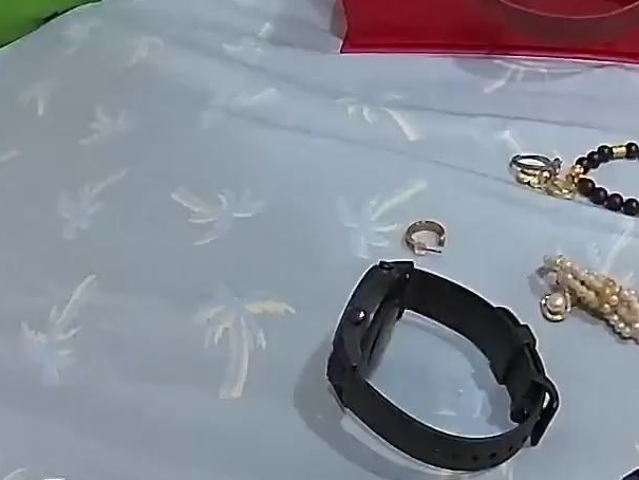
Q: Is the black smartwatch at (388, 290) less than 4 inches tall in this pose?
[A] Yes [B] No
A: A
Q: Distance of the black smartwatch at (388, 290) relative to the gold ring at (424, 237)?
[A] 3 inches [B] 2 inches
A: A
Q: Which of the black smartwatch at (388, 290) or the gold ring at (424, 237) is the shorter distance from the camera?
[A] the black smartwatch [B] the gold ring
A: A
